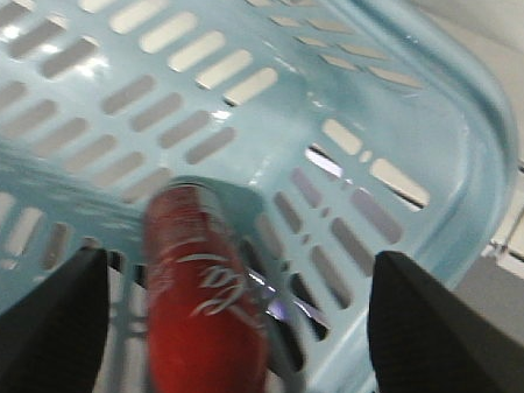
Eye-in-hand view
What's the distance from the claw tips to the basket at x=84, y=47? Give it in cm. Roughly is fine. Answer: 25
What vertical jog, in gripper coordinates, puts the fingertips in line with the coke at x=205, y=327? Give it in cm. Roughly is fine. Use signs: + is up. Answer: -7
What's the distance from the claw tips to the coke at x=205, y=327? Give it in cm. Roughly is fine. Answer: 11
